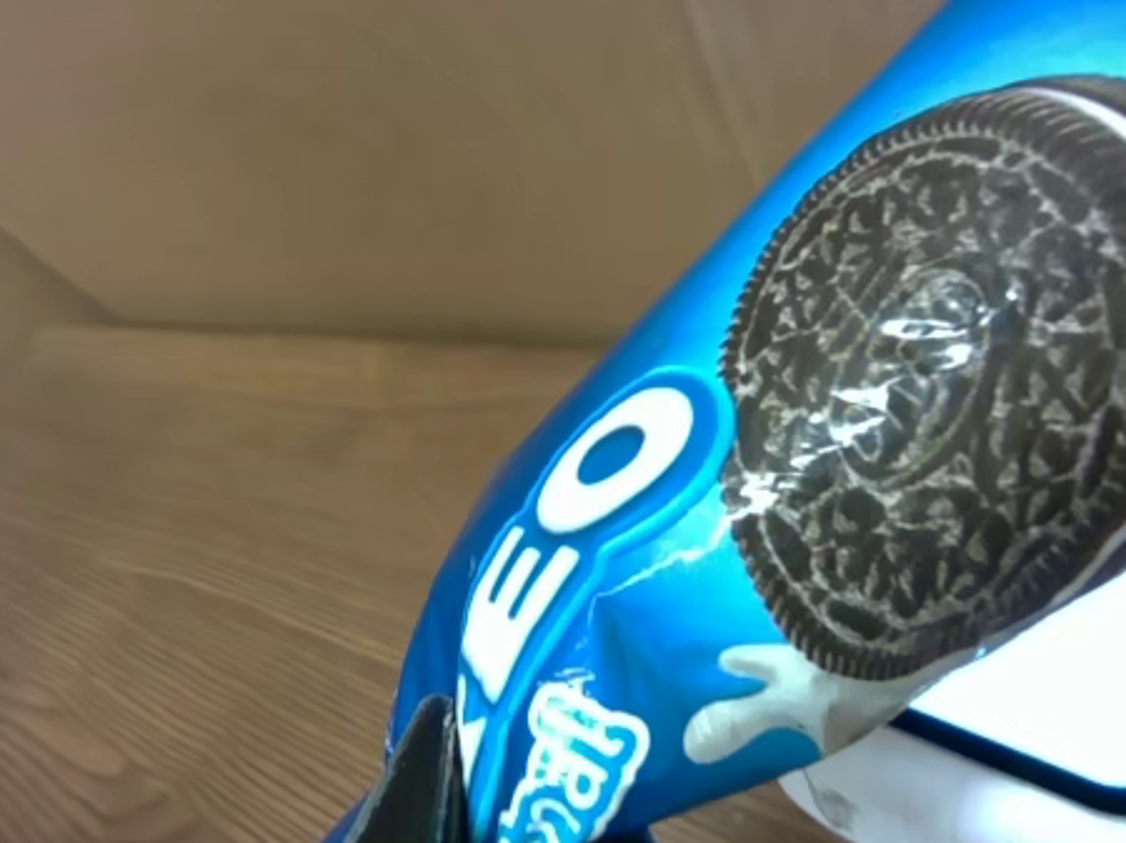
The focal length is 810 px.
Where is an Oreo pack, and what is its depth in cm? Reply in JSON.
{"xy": [954, 386], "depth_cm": 6.2}
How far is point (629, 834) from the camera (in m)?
0.063
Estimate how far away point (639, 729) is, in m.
0.064
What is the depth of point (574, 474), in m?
0.078
